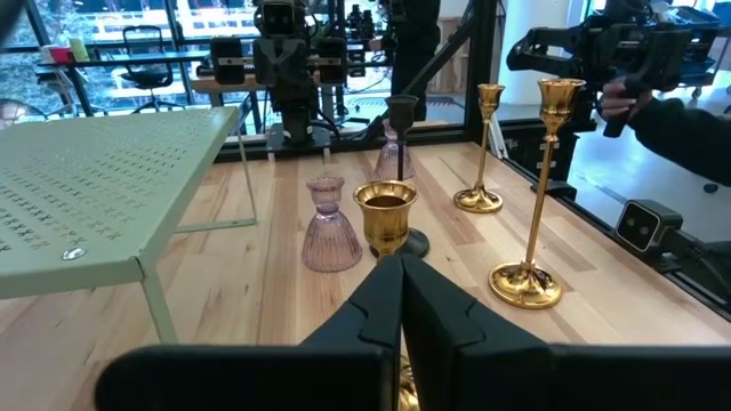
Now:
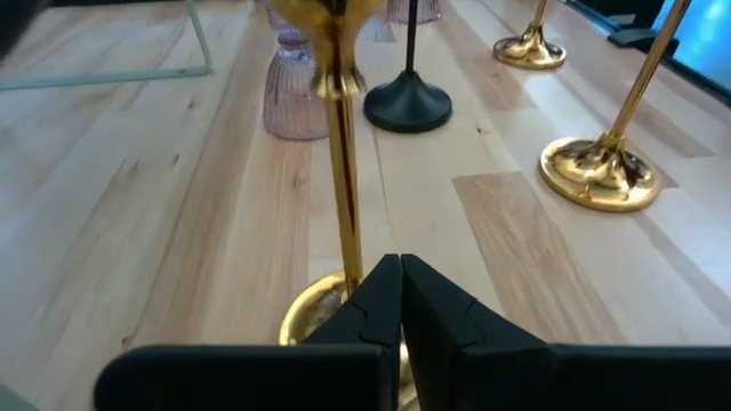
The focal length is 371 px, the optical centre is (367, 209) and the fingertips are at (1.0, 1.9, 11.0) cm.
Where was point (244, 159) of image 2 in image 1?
[294, 286]
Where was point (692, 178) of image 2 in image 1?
[583, 285]
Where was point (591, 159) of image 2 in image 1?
[517, 278]
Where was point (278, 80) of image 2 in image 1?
[314, 231]
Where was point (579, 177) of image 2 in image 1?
[513, 290]
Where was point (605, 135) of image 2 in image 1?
[523, 261]
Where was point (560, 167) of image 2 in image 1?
[499, 283]
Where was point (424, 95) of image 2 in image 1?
[410, 237]
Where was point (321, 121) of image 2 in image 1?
[345, 257]
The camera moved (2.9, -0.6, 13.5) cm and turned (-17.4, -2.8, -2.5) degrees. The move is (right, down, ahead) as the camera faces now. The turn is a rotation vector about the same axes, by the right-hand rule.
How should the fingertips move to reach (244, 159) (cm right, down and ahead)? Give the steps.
Same point in image 1: (294, 286)
Lens distortion: small
Without the rotation = (294, 286) rotated by (17.4, 2.8, 2.5) degrees = (313, 169)
Shift in x = 313 - 244 = 69 px
Pixels from centre = 313 - 367 = -54 px
Depth = (focal length × move right - pixels from centre × move ahead) / shift = (371 × 2.9 - (-54) × 13.5) / 69 = (1075.9 - (-729)) / 69 = 1804.9 / 69 = 26.2 cm
Right of the camera = (x - centre x) × depth / focal length = (244 - 367) × 26.2 / 371 = -8.7 cm
Down from the camera = (y - centre y) × depth / focal length = (159 - 209) × 26.2 / 371 = -3.5 cm
Offset = (right, down, depth) - fingertips = (-8.7, -3.5, 26.2) - (1.0, 1.9, 11.0) = (-9.7, -5.4, 15.2) cm
Would closing now pinch that exact spot? no
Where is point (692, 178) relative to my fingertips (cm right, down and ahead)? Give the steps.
Same point in image 1: (583, 285)
Lens distortion: small
Without the rotation = (583, 285) rotated by (17.4, 2.8, 2.5) degrees = (602, 182)
Shift in x = 602 - 692 = -90 px
Pixels from centre = 602 - 367 = 235 px
Depth = (focal length × move right - pixels from centre × move ahead) / shift = (371 × 2.9 - 235 × 13.5) / (-90) = (1075.9 - 3172.5) / (-90) = -2096.6 / (-90) = 23.3 cm
Right of the camera ≈ 20.7 cm
Down from the camera ≈ -1.9 cm
Offset = (right, down, depth) - fingertips = (20.7, -1.9, 23.3) - (1.0, 1.9, 11.0) = (19.7, -3.8, 12.3) cm
Would closing now pinch that exact spot? no
